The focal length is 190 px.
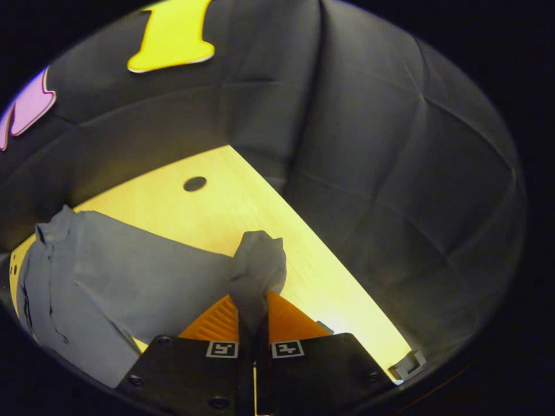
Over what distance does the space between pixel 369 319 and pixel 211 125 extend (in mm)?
579

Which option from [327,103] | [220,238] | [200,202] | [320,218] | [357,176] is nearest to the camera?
[220,238]

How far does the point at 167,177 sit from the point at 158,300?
14.00 inches

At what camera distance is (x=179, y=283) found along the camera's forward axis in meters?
0.19

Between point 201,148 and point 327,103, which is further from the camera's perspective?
point 201,148

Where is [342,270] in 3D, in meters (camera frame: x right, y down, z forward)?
(0.101, 0.105, 0.255)

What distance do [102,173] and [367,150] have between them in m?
0.70

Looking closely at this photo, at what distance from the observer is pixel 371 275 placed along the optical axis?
0.56 metres

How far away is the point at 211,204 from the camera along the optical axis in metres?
0.34

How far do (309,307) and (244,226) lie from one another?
176 mm

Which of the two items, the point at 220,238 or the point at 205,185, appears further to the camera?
the point at 205,185

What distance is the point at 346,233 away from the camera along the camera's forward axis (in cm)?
58.4

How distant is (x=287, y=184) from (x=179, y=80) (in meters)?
0.50

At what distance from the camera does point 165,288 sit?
177mm

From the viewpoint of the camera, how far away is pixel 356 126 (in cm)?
40.3

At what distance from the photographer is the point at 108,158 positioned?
0.30 m

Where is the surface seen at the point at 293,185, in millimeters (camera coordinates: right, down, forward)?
(56, -86, 632)

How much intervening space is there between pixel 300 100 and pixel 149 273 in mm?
594

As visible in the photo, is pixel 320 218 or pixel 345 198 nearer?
pixel 345 198

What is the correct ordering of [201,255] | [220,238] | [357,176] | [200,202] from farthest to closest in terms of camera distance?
1. [357,176]
2. [200,202]
3. [220,238]
4. [201,255]

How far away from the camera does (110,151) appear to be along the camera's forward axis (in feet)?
0.94

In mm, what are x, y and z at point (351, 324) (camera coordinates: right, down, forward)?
(110, 175, 191)

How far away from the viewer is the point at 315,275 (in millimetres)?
247
